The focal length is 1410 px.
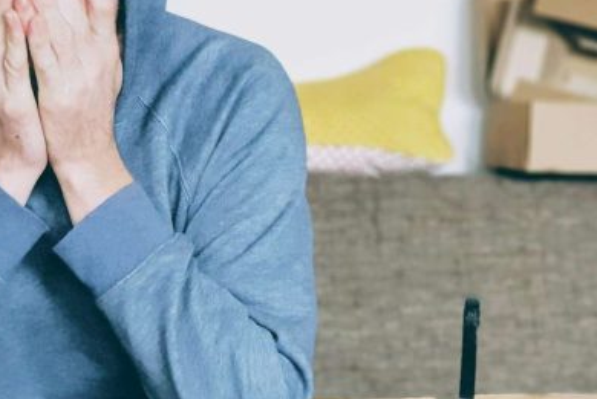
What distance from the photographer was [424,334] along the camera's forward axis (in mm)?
1926

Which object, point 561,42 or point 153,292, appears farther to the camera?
point 561,42

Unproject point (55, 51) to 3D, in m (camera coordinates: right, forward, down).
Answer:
(-0.22, 1.26, -0.13)

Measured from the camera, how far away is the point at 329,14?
7.71ft

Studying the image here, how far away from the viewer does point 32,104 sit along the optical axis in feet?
4.14

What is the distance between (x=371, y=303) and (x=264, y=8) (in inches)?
25.0

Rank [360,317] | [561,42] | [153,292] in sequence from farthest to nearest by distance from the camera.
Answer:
[561,42] > [360,317] > [153,292]

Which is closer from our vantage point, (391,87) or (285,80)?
(285,80)

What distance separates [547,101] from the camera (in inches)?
83.1

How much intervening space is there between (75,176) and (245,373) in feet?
0.76

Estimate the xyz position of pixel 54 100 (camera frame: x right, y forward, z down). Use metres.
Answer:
(-0.22, 1.26, -0.09)

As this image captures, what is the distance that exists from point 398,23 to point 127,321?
1267 mm

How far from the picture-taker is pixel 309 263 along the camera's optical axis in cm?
133

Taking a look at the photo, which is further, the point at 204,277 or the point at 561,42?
the point at 561,42

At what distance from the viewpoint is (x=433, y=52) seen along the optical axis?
2270 mm

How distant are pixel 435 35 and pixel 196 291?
125cm

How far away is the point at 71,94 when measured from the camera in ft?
4.14

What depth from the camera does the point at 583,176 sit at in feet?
7.02

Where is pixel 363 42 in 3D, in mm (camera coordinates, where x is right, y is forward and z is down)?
(109, 2352, -263)

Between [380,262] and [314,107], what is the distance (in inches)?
10.7

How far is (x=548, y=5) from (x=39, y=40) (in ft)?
3.70

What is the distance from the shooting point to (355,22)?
236 centimetres

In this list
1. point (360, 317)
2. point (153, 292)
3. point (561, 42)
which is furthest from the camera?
point (561, 42)
